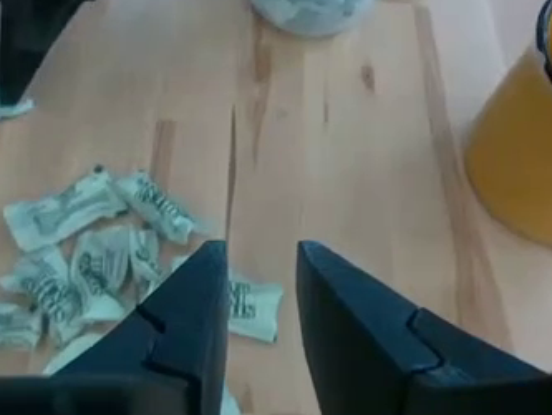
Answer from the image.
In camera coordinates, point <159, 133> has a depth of 0.304 m.
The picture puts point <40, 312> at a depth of 0.242 m.
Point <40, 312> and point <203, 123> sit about 0.136 m from each other.
